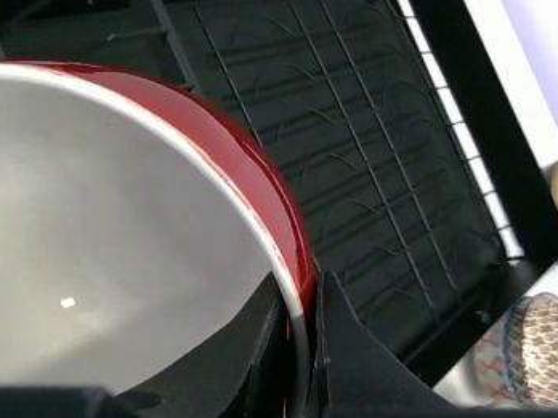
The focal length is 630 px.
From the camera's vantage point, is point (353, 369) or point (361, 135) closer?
point (353, 369)

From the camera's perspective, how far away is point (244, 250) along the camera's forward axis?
0.156m

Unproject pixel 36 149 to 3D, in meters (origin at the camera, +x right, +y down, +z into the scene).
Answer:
(-0.058, -0.014, 0.154)

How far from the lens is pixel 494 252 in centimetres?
58.4

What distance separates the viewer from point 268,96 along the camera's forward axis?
1.526 feet

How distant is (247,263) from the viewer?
157 mm

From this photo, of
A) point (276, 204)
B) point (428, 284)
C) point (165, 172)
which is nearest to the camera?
point (276, 204)

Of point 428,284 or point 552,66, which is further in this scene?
point 552,66

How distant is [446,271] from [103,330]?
16.30 inches

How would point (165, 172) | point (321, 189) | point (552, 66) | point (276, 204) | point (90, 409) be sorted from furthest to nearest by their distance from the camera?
point (552, 66) > point (321, 189) > point (165, 172) > point (276, 204) > point (90, 409)

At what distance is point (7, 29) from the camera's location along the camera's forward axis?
0.940 ft

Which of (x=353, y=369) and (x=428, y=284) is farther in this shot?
(x=428, y=284)

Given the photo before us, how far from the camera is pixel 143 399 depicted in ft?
0.251

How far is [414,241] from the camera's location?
0.531 meters

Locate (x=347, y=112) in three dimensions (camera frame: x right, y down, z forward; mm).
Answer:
(57, -80, 518)

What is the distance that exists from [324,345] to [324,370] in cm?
1.0

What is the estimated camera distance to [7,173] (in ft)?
0.517

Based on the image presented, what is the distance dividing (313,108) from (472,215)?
204 millimetres

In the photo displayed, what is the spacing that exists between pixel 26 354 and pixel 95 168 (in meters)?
0.053

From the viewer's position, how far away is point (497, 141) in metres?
0.561

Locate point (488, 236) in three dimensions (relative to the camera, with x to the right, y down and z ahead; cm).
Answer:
(20.1, 2.6, 58.9)

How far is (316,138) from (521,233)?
23.0 cm

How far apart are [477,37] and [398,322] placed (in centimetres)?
26.1
